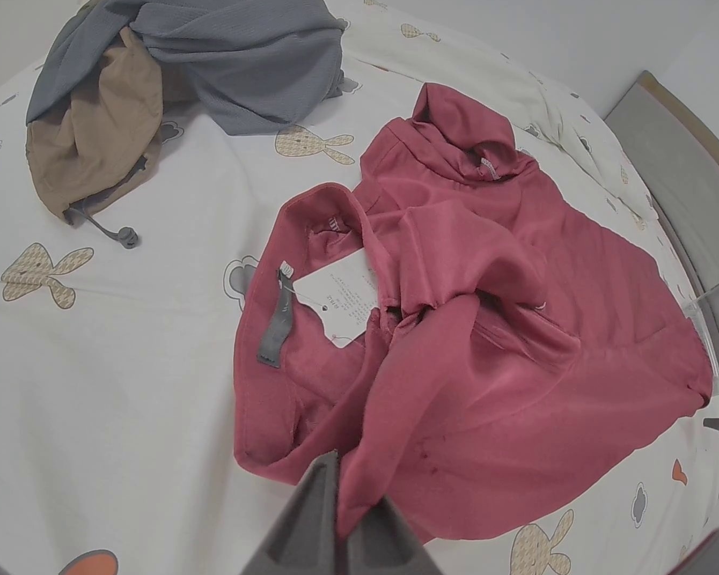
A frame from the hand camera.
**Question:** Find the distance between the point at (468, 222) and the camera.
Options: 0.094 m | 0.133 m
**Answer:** 0.133 m

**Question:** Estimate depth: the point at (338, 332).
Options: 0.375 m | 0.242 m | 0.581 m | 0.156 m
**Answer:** 0.156 m

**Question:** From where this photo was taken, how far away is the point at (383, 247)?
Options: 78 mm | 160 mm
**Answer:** 160 mm

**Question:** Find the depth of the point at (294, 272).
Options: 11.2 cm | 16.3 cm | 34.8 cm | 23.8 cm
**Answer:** 16.3 cm

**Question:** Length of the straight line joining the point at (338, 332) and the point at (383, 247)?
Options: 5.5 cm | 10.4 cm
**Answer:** 5.5 cm

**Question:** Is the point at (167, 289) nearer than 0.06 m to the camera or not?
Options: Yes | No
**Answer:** No

